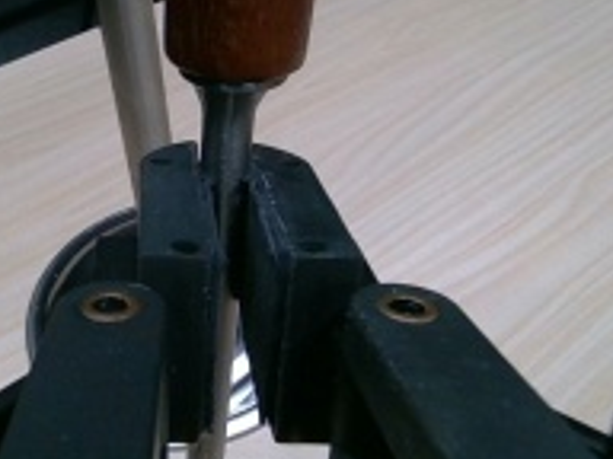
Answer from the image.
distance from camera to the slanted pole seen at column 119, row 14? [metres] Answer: 0.209 m.
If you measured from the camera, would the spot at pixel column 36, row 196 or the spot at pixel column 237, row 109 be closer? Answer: The spot at pixel column 237, row 109.
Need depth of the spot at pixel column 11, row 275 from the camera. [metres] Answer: 0.340 m.
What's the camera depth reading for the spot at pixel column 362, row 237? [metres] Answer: 0.369 m.
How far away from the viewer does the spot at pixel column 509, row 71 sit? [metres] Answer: 0.472 m.
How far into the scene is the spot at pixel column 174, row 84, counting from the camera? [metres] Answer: 0.459 m.
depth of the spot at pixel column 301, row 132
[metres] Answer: 0.424 m.
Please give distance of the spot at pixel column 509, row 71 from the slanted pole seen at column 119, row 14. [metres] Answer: 0.323 m.
